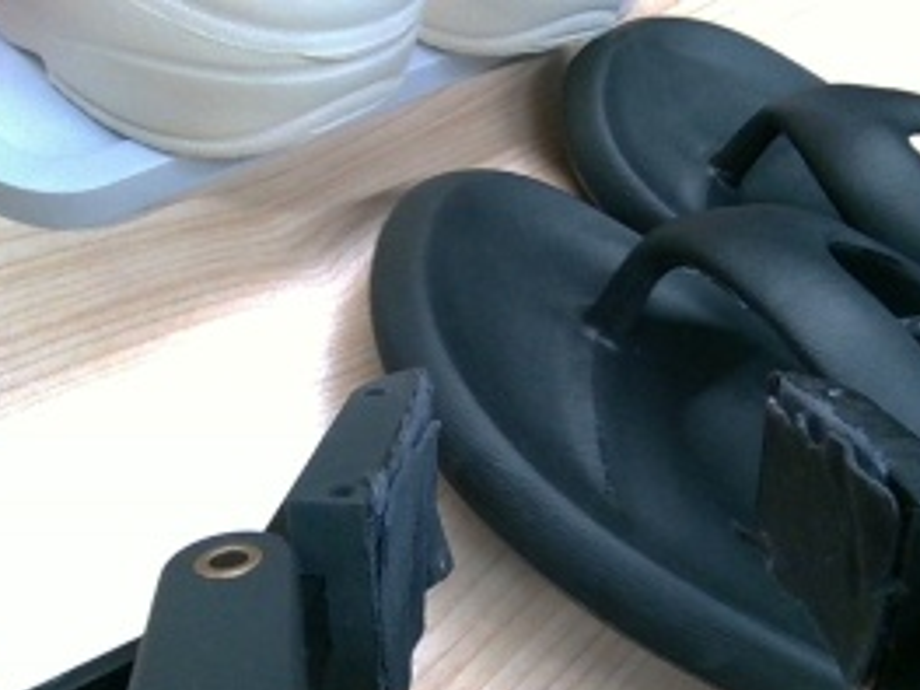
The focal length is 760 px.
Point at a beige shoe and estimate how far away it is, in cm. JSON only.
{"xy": [211, 78], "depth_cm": 15.2}
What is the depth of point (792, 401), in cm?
9.9
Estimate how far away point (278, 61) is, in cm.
15.1
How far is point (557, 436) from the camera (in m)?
0.173
